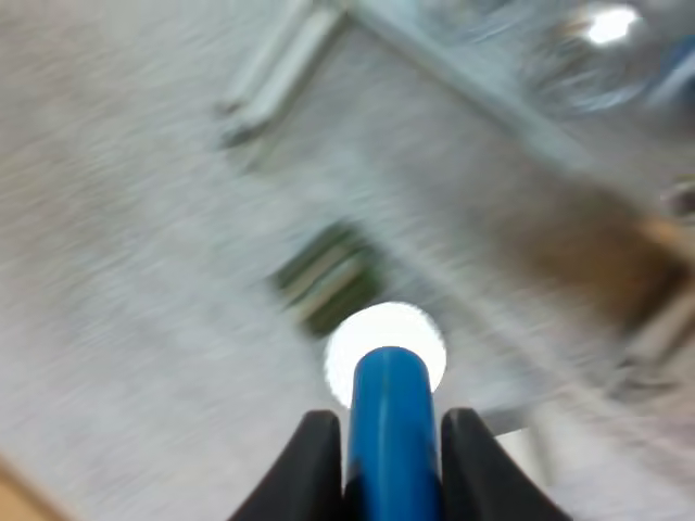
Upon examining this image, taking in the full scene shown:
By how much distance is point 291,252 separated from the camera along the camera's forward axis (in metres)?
0.331

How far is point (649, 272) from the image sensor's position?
0.297 metres

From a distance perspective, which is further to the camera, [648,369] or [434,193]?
[434,193]

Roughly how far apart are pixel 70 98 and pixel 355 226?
16.9 cm

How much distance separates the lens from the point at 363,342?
0.297m

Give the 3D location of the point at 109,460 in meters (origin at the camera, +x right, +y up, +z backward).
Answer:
(-0.133, -0.102, -0.359)

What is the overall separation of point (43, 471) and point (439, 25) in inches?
12.22

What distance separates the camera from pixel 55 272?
360 millimetres

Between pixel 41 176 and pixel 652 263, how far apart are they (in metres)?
0.311

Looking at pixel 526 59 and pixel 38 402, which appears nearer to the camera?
pixel 526 59

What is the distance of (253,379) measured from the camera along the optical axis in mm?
340

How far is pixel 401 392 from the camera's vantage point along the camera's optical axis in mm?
123

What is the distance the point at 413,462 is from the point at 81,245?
0.297 m

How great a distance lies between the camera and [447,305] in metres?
0.316

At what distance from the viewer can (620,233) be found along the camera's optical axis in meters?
0.299

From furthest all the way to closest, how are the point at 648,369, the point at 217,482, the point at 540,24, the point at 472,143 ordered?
the point at 217,482 → the point at 472,143 → the point at 648,369 → the point at 540,24

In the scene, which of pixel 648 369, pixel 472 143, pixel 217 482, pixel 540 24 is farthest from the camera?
pixel 217 482

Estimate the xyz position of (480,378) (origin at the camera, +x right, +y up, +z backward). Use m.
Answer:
(0.060, -0.051, -0.316)

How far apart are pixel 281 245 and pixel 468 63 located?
0.425 feet

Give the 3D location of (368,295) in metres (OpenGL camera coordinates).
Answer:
(0.006, -0.011, -0.294)

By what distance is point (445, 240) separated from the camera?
12.39 inches

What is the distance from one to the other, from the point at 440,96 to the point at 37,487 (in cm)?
30.2

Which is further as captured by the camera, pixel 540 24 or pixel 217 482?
pixel 217 482
